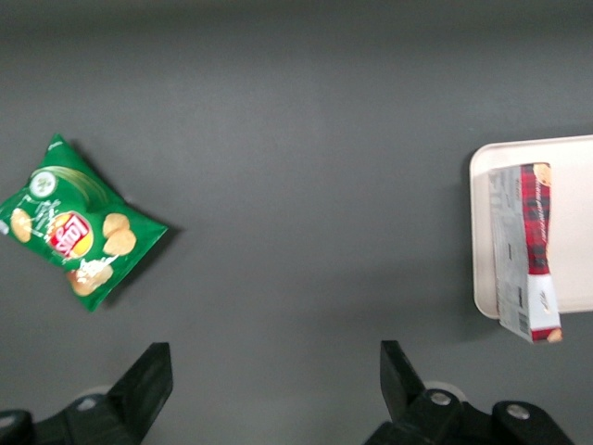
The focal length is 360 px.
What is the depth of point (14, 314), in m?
0.55
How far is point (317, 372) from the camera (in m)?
0.56
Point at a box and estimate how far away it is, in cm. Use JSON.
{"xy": [520, 187], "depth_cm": 46.0}
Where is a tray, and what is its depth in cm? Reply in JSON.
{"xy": [569, 155], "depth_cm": 53.1}
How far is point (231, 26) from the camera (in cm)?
50.7
